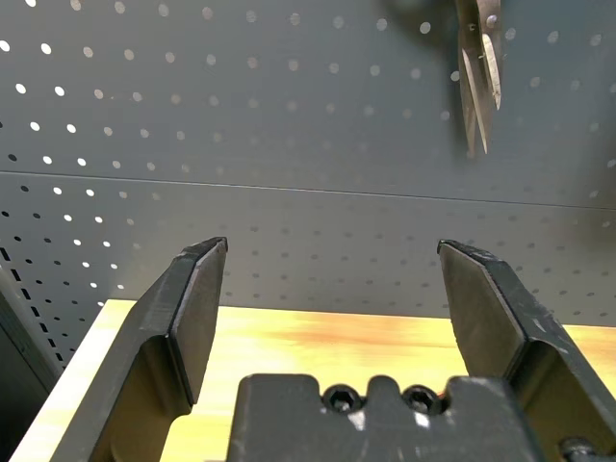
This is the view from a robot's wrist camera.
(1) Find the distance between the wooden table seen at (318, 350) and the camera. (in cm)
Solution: 31.0
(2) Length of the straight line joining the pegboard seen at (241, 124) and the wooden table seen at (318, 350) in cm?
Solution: 18.7
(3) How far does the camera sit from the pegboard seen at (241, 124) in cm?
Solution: 24.1
